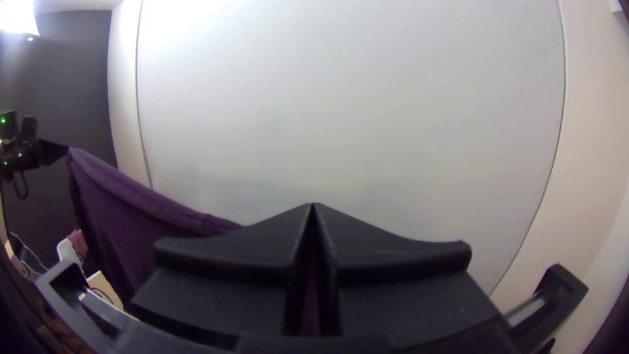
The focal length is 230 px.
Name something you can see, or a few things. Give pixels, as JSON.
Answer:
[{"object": "cloth", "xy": [145, 210]}]

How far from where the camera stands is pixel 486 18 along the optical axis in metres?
0.127
